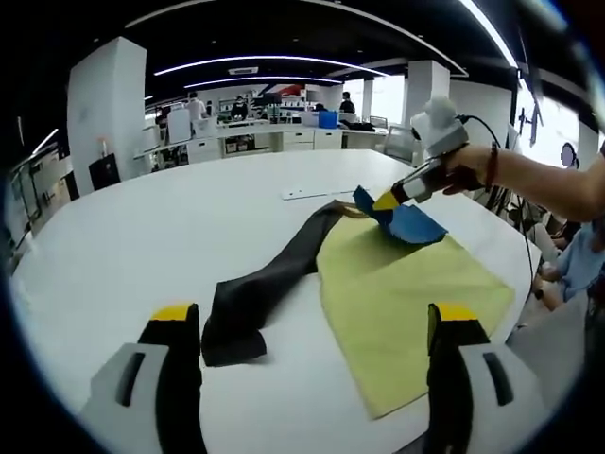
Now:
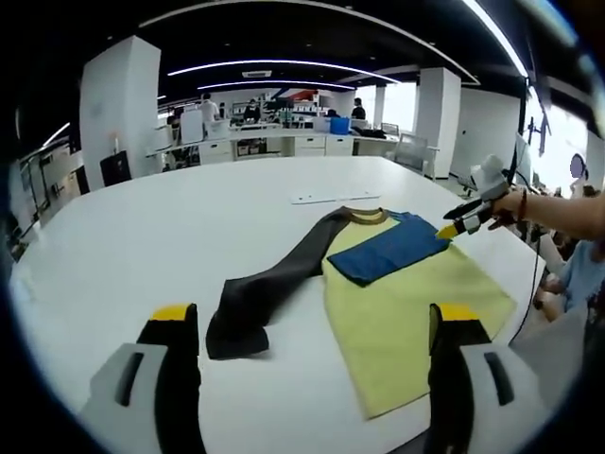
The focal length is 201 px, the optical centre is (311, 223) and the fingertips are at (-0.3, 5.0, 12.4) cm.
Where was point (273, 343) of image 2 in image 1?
[271, 347]
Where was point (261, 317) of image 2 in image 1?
[256, 320]
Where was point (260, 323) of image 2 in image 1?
[255, 326]
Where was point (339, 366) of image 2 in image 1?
[340, 366]
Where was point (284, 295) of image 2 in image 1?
[279, 295]
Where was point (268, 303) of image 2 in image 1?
[263, 305]
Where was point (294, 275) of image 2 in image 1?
[289, 273]
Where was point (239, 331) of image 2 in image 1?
[234, 336]
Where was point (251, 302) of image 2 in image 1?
[245, 305]
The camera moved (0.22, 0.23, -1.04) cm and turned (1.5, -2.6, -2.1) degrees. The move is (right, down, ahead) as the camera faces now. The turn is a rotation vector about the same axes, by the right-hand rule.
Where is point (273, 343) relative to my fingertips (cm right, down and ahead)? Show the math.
Same point in image 1: (271, 347)
Lens distortion: too large to triangulate
Depth ≈ 22.0 cm
Right of the camera ≈ -4.9 cm
Down from the camera ≈ 15.4 cm
From the fingertips = (right, down, depth) − fingertips = (-4.9, 15.4, 22.0) − (-0.3, 5.0, 12.4) = (-4.6, 10.4, 9.6) cm
Would the fingertips close on that exact spot? no
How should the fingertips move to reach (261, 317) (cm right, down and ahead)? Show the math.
Same point in image 1: (256, 320)
Lens distortion: too large to triangulate
Depth ≈ 23.6 cm
Right of the camera ≈ -6.6 cm
Down from the camera ≈ 12.3 cm
From the fingertips = (right, down, depth) − fingertips = (-6.6, 12.3, 23.6) − (-0.3, 5.0, 12.4) = (-6.3, 7.3, 11.2) cm
Would the fingertips close on that exact spot? no
